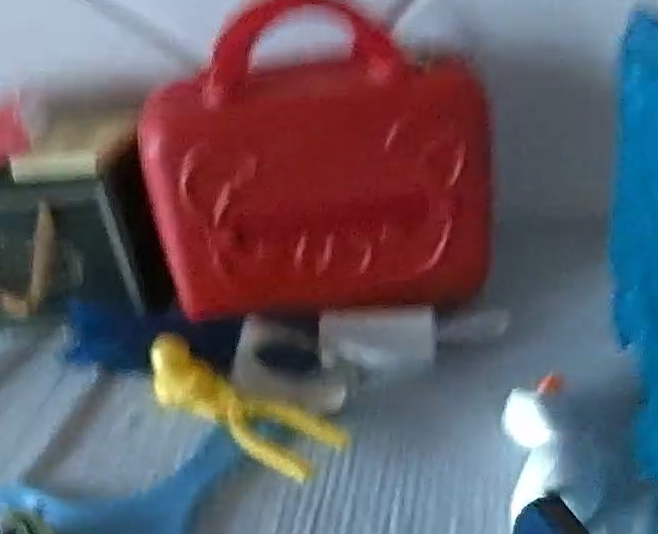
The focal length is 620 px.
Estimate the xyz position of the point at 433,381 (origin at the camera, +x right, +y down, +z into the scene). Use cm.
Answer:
(8.6, 9.2, 49.9)

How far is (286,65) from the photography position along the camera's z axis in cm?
48.6

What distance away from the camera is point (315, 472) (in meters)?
0.43

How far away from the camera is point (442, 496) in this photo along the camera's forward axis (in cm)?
40.6

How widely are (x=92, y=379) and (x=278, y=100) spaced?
0.986 ft

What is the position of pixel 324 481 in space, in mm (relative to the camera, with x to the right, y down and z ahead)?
(-2, 152, 425)

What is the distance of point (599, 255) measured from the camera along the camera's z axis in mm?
620

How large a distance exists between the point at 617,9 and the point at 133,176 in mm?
498

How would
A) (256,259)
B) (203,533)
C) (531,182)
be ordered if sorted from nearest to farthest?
(203,533)
(256,259)
(531,182)

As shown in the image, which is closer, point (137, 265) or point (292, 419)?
point (292, 419)

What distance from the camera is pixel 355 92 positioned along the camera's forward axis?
45.0cm

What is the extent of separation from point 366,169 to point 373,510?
24.9 cm

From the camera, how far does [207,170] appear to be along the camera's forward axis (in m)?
0.46

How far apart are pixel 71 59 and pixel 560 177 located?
0.54 meters

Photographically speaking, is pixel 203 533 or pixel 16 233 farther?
pixel 16 233

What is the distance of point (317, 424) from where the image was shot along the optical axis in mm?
454

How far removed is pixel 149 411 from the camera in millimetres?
497

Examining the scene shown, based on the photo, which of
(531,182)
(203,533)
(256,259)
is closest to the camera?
(203,533)

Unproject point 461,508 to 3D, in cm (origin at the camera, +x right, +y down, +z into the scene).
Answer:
(9.4, 16.3, 39.7)

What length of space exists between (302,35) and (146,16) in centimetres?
15.7

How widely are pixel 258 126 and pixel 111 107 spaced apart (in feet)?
0.81

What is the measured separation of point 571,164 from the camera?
2.103 ft

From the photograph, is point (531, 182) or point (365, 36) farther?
point (531, 182)
